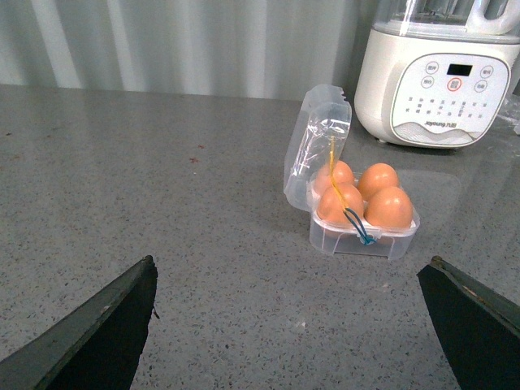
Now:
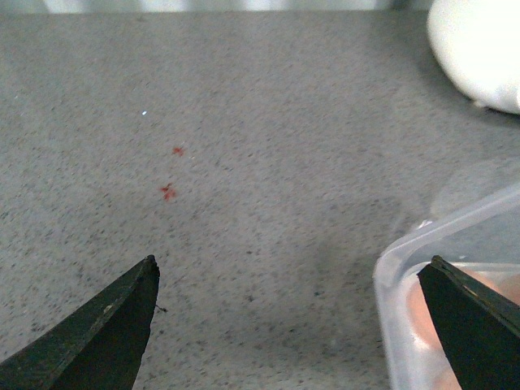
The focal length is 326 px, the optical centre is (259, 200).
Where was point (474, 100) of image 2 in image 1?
[378, 139]
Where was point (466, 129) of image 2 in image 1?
[372, 150]
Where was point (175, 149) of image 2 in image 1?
[199, 146]
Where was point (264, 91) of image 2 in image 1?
[254, 129]
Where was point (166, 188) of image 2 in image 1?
[193, 158]
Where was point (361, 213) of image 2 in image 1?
hidden
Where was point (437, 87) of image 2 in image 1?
[360, 133]
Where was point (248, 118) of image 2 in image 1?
[243, 138]
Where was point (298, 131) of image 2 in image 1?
[272, 144]
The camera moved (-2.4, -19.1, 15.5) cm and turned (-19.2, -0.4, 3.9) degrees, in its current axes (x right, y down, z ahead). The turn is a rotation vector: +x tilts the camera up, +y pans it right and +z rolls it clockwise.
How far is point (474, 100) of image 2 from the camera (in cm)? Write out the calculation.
Match in image 1: (378, 139)
Lens distortion: small
Without the rotation = (378, 139) rotated by (19.2, 0.4, -3.9) degrees = (388, 3)
Parallax in y = 3 − 100 = -97 px
Pixels from centre = 3 − 200 = -197 px
Depth = (focal length × move down − pixels from centre × move ahead) / parallax = (326 × (-19.1) − (-197) × 15.5) / (-97) = (-6226.6 − (-3053.5)) / (-97) = -3173.1 / (-97) = 32.7 cm
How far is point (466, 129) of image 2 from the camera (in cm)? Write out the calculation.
Match in image 1: (372, 150)
Lens distortion: small
Without the rotation = (372, 150) rotated by (19.2, 0.4, -3.9) degrees = (381, 18)
Parallax in y = 18 − 129 = -111 px
Pixels from centre = 18 − 200 = -182 px
Depth = (focal length × move down − pixels from centre × move ahead) / parallax = (326 × (-19.1) − (-182) × 15.5) / (-111) = (-6226.6 − (-2821)) / (-111) = -3405.6 / (-111) = 30.7 cm
